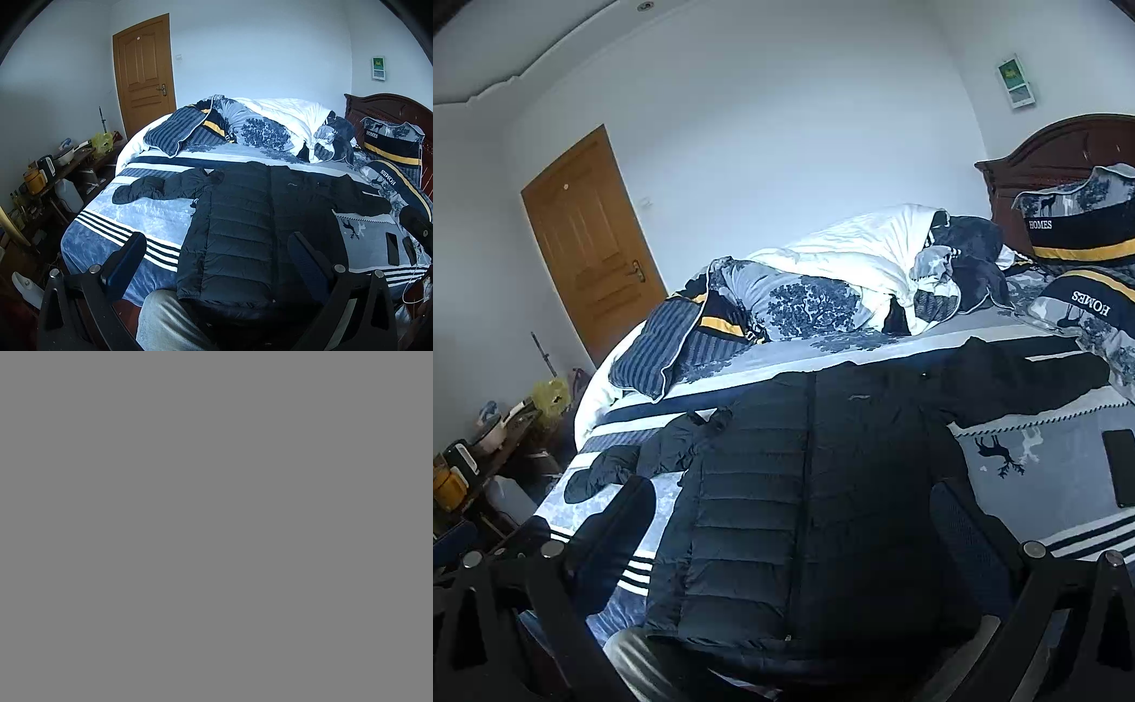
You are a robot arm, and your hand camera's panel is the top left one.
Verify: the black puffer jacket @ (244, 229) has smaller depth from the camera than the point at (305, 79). Yes.
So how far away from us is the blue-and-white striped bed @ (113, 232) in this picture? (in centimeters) Roughly 52.9 centimeters.
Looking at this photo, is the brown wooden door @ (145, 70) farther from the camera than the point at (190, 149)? Yes.
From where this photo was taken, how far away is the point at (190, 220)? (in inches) The camera is 23.0 inches from the point at (190, 220).
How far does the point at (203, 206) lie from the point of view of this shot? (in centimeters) Looks like 59.8 centimeters.
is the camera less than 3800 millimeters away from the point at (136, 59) Yes.
